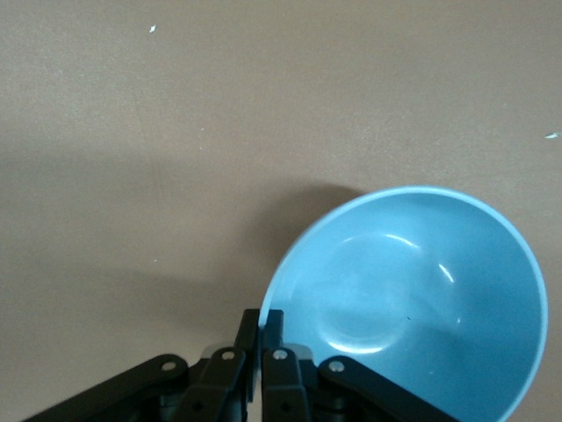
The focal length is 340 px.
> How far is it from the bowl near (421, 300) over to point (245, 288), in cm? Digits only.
10.0
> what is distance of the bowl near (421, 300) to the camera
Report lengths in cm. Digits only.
18.8
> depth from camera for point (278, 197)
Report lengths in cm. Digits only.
19.3
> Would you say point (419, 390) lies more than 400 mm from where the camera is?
No
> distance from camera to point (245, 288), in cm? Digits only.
19.9
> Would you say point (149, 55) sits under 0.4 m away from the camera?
Yes
